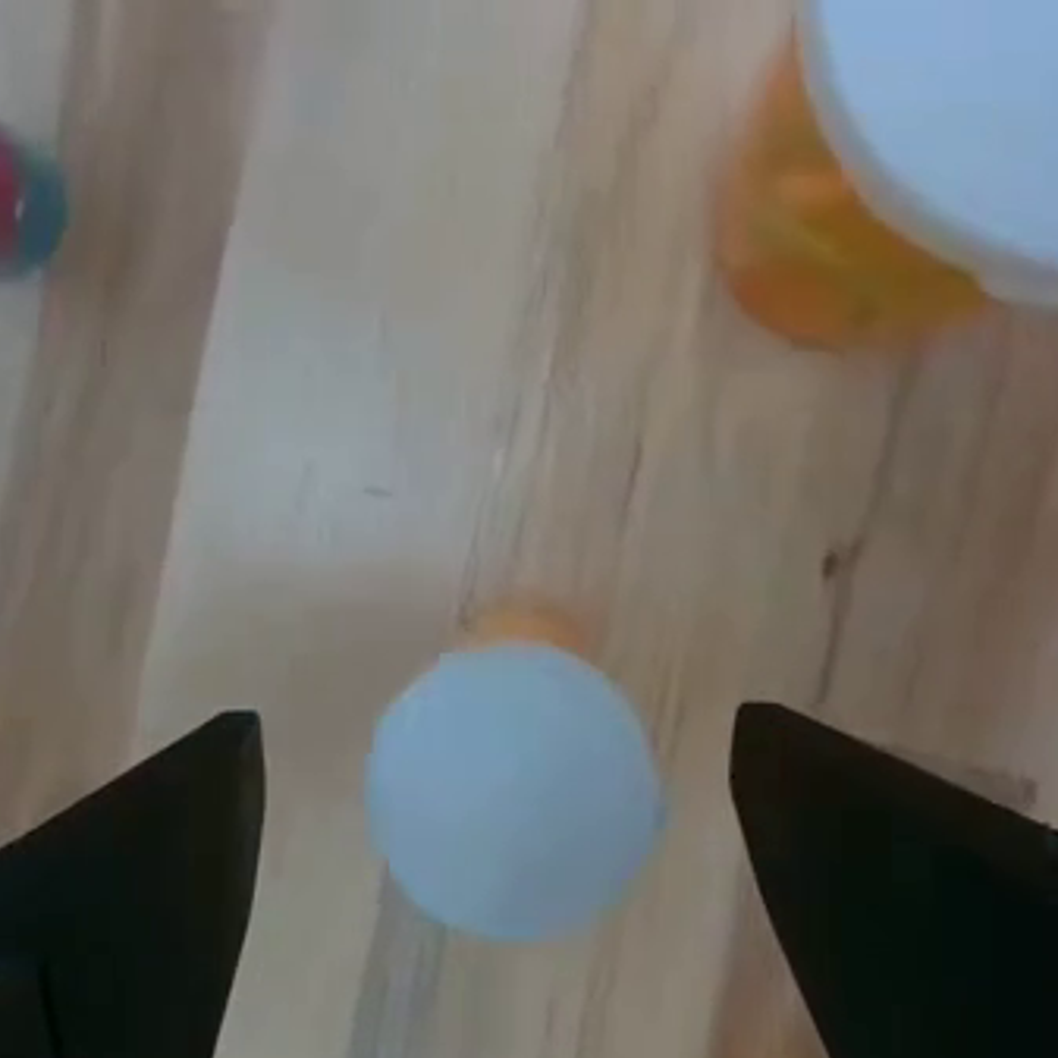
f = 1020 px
> If the arm carries something sideways from the white cap near column 519, row 783 to the big orange bottle near column 1047, row 127, which direction does it move across the picture, left or right?
Right.
> Looking at a transparency of this image from the side where it reads correctly, is the big orange bottle near column 1047, row 127 to the left or right?
Right.
